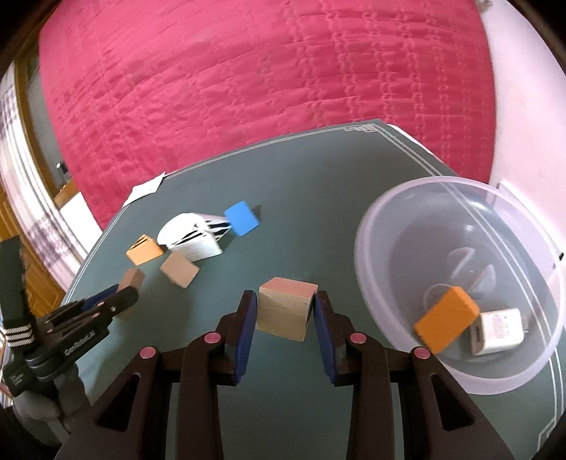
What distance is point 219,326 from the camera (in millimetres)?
86

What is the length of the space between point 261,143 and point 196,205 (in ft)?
0.888

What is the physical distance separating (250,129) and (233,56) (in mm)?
219

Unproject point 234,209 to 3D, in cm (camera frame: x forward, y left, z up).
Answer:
(26.8, 6.2, 3.9)

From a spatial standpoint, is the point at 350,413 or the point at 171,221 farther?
the point at 171,221

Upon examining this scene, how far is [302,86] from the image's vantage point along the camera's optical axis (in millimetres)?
455

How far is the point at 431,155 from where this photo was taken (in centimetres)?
30.0

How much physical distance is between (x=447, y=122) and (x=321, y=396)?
2.433 feet

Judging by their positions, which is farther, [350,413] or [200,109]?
[200,109]

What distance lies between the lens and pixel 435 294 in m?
0.142

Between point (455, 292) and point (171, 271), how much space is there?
0.269 meters

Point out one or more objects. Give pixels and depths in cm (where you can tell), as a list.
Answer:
- clear bowl (389, 226)
- pale cube (284, 308): 11.5 cm

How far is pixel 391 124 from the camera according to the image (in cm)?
49.1

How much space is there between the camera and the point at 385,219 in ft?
0.624

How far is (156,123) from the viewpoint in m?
0.506

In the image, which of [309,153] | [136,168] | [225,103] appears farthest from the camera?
[136,168]

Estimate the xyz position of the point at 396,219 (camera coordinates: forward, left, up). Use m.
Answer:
(0.198, -0.114, 0.021)

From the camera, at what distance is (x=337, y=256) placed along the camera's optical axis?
20.6cm
